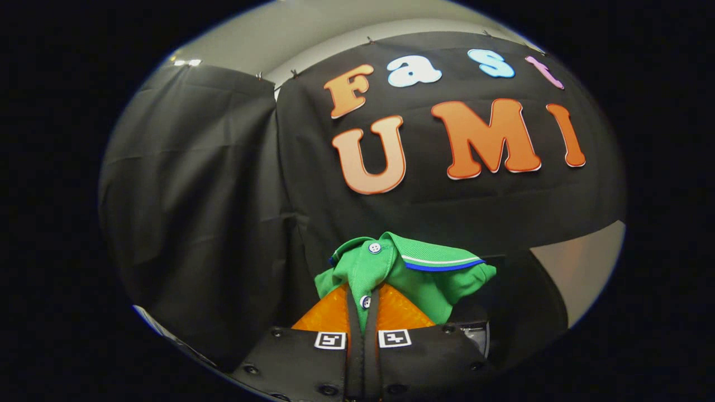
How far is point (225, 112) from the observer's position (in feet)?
2.067

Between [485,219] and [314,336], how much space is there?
0.659 m

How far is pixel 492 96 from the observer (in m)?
0.441

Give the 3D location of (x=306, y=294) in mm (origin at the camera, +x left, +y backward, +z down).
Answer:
(292, -814, 509)

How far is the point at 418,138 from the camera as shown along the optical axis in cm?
61.2

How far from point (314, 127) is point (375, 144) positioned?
38.3 cm

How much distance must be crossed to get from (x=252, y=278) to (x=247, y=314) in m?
0.210

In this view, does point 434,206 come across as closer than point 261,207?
Yes

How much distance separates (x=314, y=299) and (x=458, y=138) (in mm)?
1071

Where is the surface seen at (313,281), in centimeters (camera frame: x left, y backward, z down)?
(26.0, -85.8, 43.3)

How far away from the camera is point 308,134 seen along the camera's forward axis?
853mm

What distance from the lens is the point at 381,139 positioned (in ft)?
2.252

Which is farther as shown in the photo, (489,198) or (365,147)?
(365,147)

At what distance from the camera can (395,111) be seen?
0.643 meters

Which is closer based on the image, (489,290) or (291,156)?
(489,290)

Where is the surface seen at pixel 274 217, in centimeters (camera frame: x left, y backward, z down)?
(41.4, -78.7, 4.9)

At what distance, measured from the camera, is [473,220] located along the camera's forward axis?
564 millimetres

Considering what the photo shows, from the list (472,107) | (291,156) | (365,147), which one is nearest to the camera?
(472,107)

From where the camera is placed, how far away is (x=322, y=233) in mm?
853

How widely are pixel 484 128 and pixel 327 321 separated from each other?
72.8 centimetres

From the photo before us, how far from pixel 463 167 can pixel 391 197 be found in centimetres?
30.3

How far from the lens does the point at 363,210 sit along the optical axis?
77.6 centimetres

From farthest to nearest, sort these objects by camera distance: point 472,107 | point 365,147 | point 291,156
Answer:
1. point 291,156
2. point 365,147
3. point 472,107
